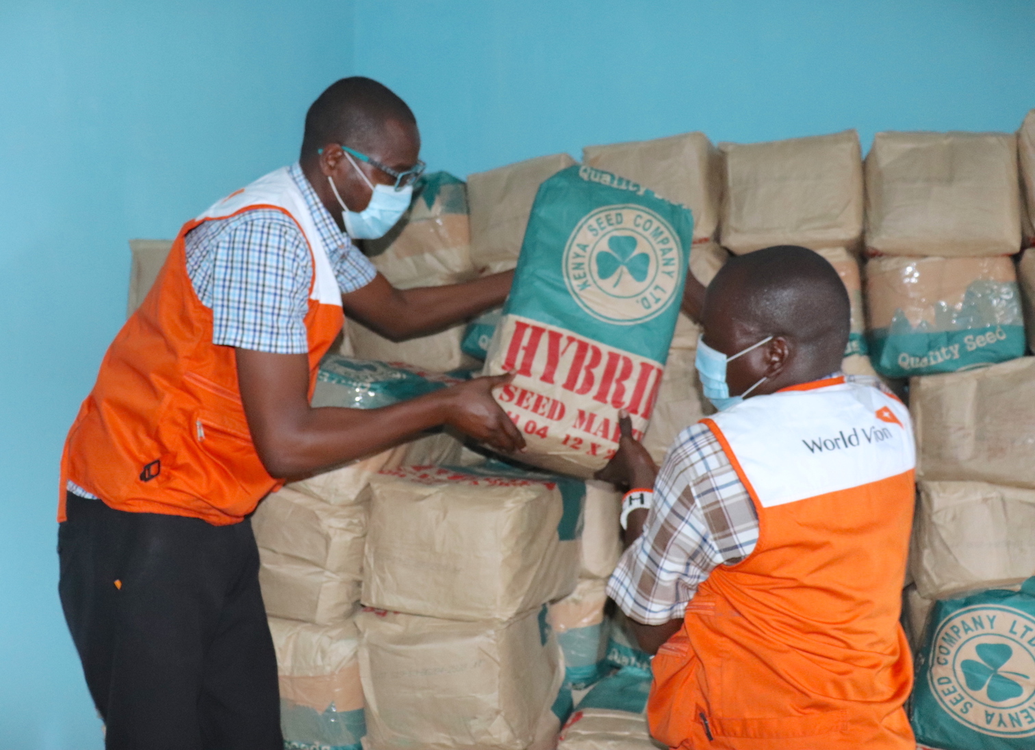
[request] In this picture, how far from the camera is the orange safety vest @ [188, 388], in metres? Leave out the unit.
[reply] 1.68
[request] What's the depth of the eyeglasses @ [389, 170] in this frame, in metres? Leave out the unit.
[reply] 1.83
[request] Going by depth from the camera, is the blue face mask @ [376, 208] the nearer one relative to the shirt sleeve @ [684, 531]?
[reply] No.
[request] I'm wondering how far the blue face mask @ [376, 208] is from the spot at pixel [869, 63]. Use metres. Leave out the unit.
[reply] 1.05
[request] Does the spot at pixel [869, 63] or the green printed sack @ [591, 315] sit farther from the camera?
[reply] spot at pixel [869, 63]
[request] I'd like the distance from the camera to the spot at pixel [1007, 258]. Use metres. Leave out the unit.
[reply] 2.00
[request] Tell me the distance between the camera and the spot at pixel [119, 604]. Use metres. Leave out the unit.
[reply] 1.68
